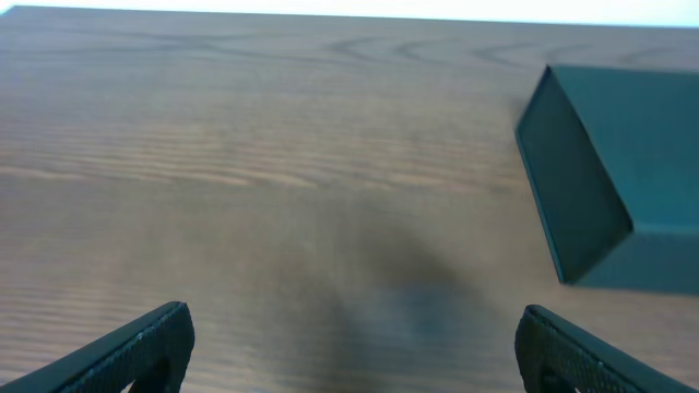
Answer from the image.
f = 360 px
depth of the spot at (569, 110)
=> 27.8 centimetres
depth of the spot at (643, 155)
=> 23.8 centimetres
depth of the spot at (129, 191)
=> 32.3 centimetres
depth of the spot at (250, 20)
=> 53.5 centimetres
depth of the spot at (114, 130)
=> 37.4 centimetres
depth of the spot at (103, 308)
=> 25.5 centimetres
